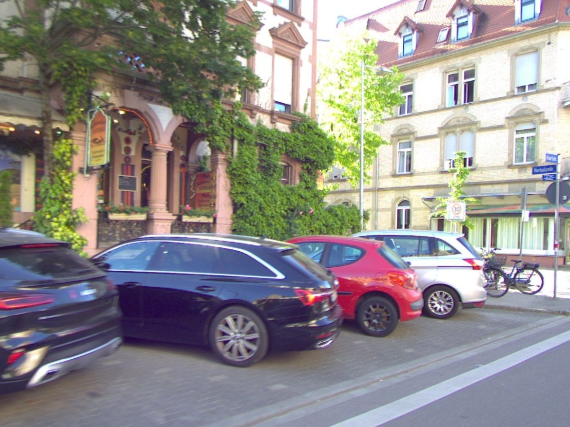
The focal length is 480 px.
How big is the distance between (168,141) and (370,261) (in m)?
8.11

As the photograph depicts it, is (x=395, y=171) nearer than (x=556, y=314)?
No

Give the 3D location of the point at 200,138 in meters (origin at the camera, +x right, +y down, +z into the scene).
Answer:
(-2.47, -2.09, 13.98)

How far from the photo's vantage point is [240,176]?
1288 cm

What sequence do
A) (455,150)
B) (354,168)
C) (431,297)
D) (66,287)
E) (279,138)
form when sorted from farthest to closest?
(455,150)
(354,168)
(279,138)
(431,297)
(66,287)

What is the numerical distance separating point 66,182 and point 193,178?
4.81 meters

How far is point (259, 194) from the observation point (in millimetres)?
13206

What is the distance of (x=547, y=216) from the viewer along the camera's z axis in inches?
1268

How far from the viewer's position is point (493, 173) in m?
29.2

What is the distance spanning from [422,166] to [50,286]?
30.4 metres

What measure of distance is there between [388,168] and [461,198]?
31.7 ft

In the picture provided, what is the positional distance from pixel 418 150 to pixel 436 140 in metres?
1.25

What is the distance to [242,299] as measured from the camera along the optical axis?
5424 mm

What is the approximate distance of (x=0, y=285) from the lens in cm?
351

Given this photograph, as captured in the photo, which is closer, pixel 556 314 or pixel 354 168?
pixel 556 314

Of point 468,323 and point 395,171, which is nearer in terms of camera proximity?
point 468,323

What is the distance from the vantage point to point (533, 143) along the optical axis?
28.4m

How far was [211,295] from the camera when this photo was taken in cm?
539

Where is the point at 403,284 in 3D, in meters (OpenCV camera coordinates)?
(1.77, 1.04, 7.54)

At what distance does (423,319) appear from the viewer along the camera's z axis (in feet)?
29.7

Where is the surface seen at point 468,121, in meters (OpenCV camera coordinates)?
(10.64, -5.15, 30.24)

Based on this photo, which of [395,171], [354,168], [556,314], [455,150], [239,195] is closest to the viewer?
[556,314]

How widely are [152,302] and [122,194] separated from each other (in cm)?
758
